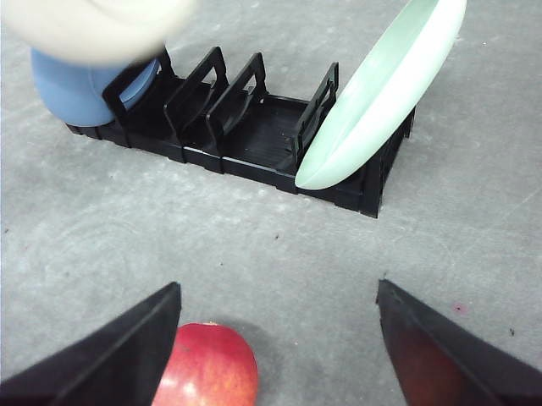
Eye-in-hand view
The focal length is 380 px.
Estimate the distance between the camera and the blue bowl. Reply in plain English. The blue bowl appears at a camera distance of 0.384 m.
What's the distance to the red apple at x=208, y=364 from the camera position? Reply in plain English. The estimated depth of the red apple at x=208, y=364 from the camera is 0.227 m.
